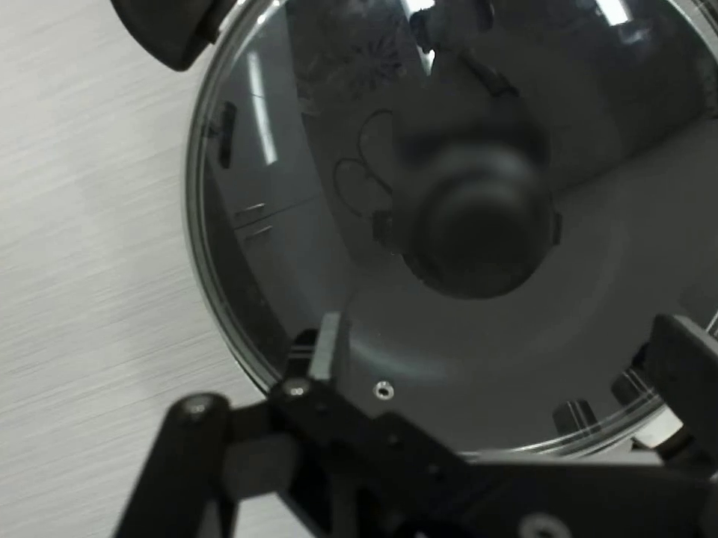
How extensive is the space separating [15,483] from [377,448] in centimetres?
43.4

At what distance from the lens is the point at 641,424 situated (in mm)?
239

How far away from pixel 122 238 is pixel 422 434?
32.8 centimetres

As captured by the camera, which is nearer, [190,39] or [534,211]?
[534,211]

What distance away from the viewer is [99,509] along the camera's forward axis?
0.42m

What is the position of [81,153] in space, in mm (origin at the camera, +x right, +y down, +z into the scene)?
(-178, -74, 365)

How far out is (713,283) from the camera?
0.756ft

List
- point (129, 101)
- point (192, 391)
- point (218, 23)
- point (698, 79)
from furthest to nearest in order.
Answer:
point (192, 391) > point (129, 101) > point (218, 23) > point (698, 79)

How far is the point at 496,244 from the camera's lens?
184 millimetres

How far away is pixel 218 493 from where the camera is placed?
0.09m

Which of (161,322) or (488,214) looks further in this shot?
(161,322)

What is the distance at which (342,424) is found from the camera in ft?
0.34

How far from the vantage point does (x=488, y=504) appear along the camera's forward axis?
2.99 inches

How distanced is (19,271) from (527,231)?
1.151 ft

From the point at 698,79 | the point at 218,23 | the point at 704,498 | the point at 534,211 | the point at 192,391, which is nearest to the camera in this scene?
the point at 704,498

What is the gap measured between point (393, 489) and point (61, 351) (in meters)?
0.38

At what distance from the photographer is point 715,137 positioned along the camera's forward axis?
22.2 cm

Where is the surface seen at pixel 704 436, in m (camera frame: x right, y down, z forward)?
(0.084, 0.041, 0.129)

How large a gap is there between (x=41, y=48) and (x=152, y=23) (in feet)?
0.52

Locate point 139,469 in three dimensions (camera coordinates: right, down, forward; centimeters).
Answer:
(-15.7, 14.5, 40.6)

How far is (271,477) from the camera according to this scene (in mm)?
115

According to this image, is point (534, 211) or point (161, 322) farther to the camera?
point (161, 322)

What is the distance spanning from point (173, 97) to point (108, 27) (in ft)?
0.19
